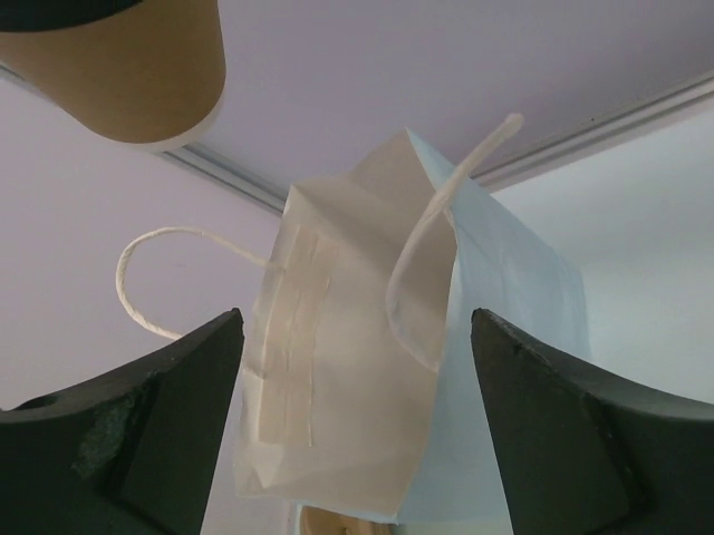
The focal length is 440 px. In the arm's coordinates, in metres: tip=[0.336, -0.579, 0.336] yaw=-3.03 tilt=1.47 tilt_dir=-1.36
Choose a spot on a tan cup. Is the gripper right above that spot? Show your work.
Tan cup: pixel (137, 75)
Spot straight below the gripper: (449, 362)
Gap right in the image: about -0.002 m
Gap up in the image: about 0.048 m
Image right, in the arm's axes = (cos(yaw), sin(yaw)) = (cos(-3.03), sin(-3.03)) = (-0.994, -0.111)
Image up, in the arm's axes = (-sin(yaw), cos(yaw)) = (0.111, -0.994)
Move = gap right * image right + gap up * image up = -0.002 * (-0.994, -0.111) + 0.048 * (0.111, -0.994) = (0.007, -0.047) m
New position = tip + move = (0.336, -0.579) + (0.007, -0.047) = (0.343, -0.626) m
Length of the move = sqrt(0.007^2 + (-0.047)^2) = 0.048 m
Lined up (within 0.02 m)? 0.048 >= 0.02, so no
